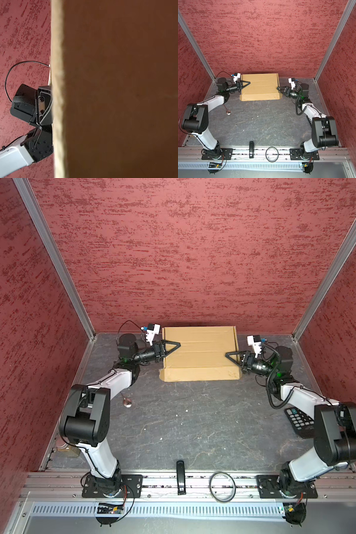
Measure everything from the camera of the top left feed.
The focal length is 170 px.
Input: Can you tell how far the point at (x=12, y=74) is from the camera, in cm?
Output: 76.1
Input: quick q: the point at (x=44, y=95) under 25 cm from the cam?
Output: No
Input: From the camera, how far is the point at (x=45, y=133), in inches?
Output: 15.5
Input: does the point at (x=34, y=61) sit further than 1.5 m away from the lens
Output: No
